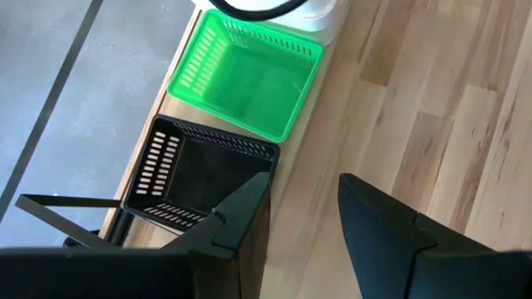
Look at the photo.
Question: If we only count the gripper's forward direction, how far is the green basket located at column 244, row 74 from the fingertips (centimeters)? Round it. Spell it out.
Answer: Thirty-two centimetres

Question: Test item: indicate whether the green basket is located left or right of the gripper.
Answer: Left

